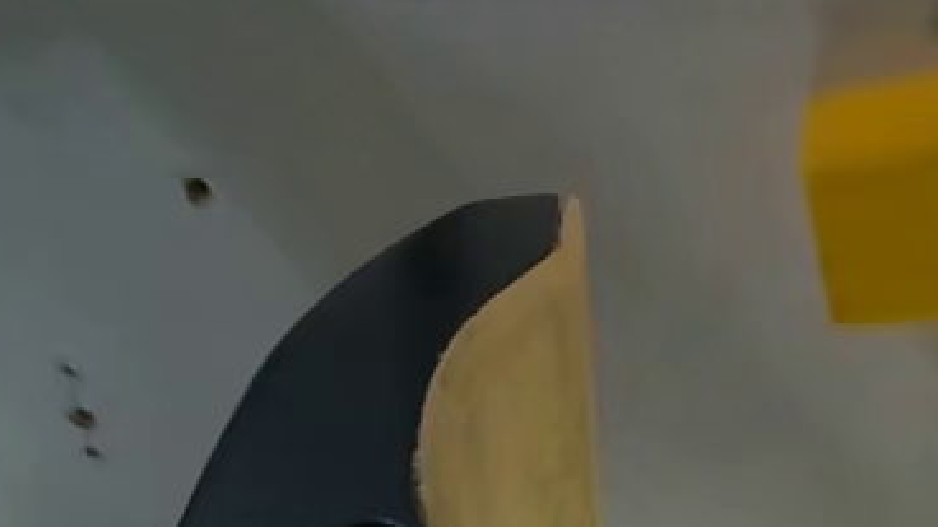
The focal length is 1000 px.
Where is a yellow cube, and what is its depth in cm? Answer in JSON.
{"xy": [916, 184], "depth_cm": 19.6}
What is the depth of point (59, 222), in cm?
30.8
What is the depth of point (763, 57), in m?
0.229
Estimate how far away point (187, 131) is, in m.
0.278
